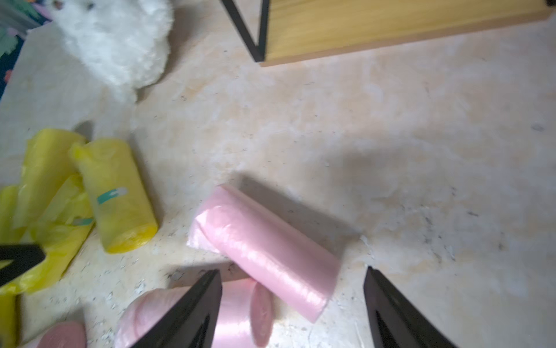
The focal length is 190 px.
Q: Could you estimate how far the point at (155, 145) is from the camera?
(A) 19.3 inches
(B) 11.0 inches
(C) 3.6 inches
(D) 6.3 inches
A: B
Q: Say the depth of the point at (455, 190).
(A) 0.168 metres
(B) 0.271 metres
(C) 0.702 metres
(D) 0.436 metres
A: A
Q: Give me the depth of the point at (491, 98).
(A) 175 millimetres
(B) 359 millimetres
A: A
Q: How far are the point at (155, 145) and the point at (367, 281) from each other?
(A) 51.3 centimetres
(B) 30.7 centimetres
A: B
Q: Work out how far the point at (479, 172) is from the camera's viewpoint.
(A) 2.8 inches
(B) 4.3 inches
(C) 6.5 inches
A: C
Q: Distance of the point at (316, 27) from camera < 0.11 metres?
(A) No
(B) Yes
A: A
